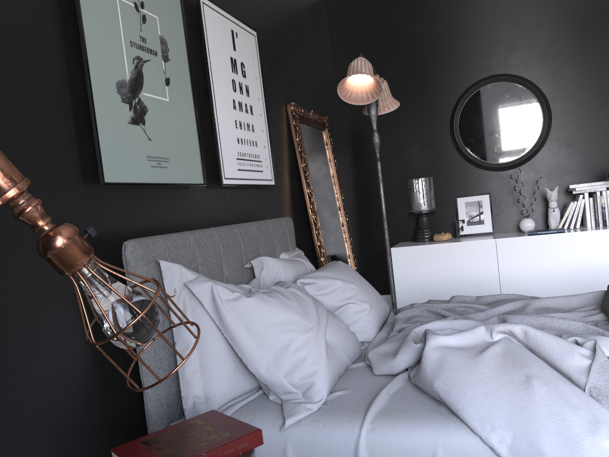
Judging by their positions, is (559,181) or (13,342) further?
(559,181)

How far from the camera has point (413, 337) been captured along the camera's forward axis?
2228mm

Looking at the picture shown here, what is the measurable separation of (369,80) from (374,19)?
2014mm

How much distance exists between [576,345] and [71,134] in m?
1.97

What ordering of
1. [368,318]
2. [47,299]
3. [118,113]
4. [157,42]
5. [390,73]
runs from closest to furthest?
[47,299] → [118,113] → [157,42] → [368,318] → [390,73]

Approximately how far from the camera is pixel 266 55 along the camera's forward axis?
389cm

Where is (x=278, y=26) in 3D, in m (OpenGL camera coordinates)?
(-0.21, 1.69, -4.19)

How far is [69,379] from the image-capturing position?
187 centimetres

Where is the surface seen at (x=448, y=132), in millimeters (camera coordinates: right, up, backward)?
(1445, 1068, -5285)

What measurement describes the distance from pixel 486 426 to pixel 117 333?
124cm

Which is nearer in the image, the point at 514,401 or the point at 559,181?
the point at 514,401

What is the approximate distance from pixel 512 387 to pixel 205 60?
88.9 inches

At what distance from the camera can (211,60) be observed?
2977 millimetres

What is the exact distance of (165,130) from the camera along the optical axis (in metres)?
2.48

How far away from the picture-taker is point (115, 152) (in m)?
2.14

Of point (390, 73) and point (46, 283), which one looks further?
point (390, 73)

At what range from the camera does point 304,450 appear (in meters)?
1.87

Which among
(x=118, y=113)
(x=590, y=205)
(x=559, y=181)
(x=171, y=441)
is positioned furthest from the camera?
(x=559, y=181)

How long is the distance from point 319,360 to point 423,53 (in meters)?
4.14

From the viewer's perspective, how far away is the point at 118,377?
6.90 ft

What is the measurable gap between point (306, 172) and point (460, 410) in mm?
2783

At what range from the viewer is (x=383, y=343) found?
242 cm

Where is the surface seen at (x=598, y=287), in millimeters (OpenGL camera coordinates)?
(2441, -399, -4377)
